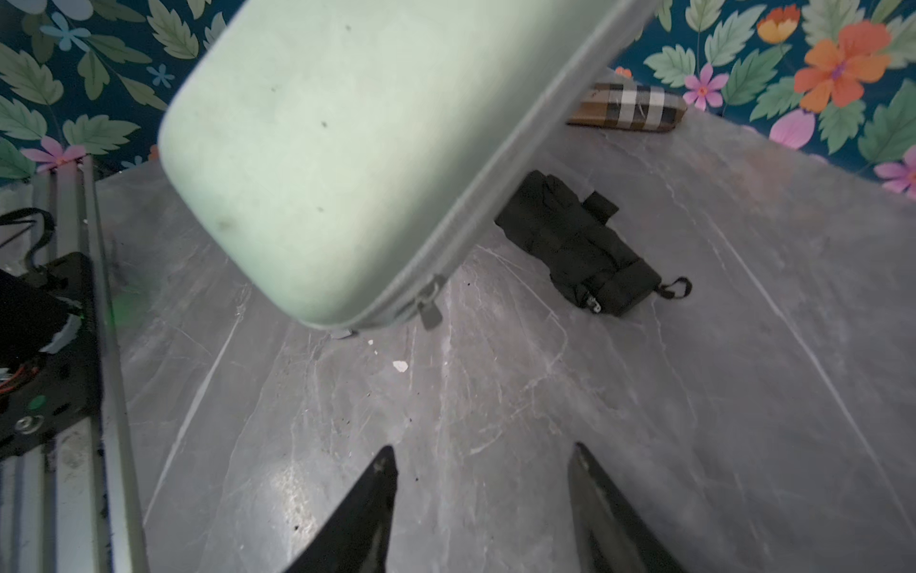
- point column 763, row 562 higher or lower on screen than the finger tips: Lower.
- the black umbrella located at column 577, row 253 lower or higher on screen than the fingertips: Higher.
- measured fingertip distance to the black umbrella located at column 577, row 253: 0.21 metres.
